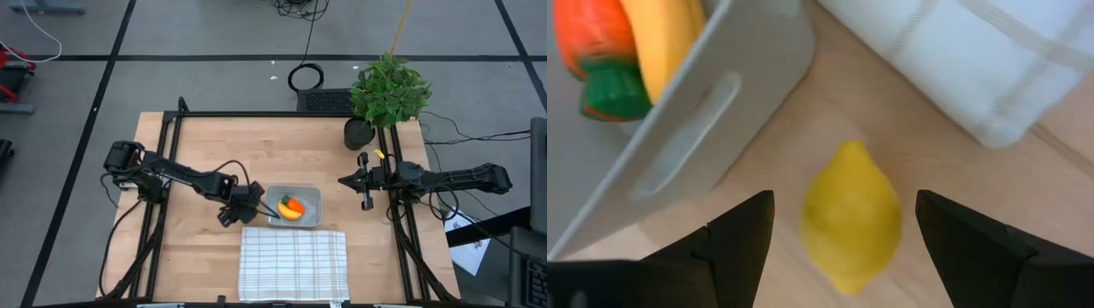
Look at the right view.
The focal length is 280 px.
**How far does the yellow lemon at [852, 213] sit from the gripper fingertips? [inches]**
0.3 inches

